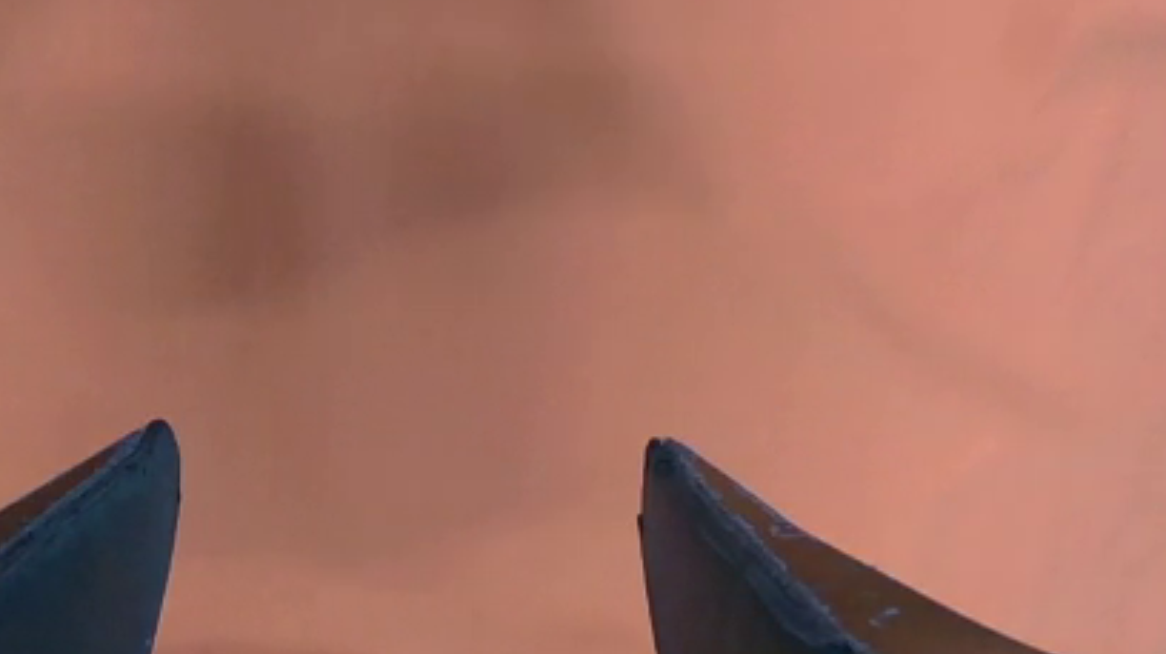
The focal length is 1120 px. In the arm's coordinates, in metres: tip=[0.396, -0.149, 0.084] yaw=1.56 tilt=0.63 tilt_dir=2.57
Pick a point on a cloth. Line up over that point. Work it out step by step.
Cloth: at (438, 69)
Where the gripper would land: (289, 296)
Gap right in the picture ≈ 0.030 m
Gap up in the picture ≈ 0.040 m
Picture right, in the arm's axes = (cos(yaw), sin(yaw)) = (cos(1.56), sin(1.56)) = (0.011, 1.000)
Picture up, in the arm's axes = (-sin(yaw), cos(yaw)) = (-1.000, 0.011)
Move = gap right × picture right + gap up × picture up = 0.030 × (0.011, 1.000) + 0.040 × (-1.000, 0.011) = (-0.040, 0.030) m
Goal = tip + move = (0.396, -0.149) + (-0.040, 0.030) = (0.356, -0.119) m
Length of the move = √((-0.040)² + 0.030²) = 0.050 m
Already lined up (within 0.02 m)? 0.050 ≥ 0.02, so no
